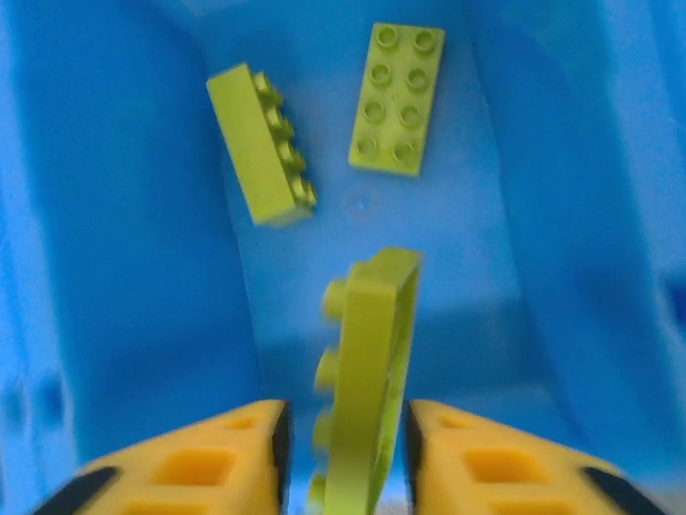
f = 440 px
The spot at [407, 446] lies at roughly 0.094 m from the camera.
Looking at the spot at [467, 170] and the on-edge studded lime brick seen at [369, 372], the camera sits closer to the on-edge studded lime brick seen at [369, 372].
The depth of the spot at [175, 312] minus the depth of the spot at [79, 459] comes out to 0.048 m.
The depth of the spot at [595, 49] is 0.088 m.
By my estimate, the spot at [272, 10] is 0.207 m from the camera.
Along the camera's viewing axis, the spot at [632, 129] is 0.083 m out.
